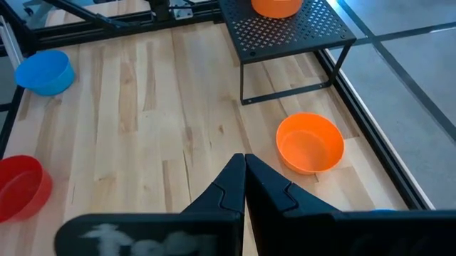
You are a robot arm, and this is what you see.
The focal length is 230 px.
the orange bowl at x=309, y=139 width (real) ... 11.4 cm
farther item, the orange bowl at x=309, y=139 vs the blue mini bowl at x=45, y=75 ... the blue mini bowl
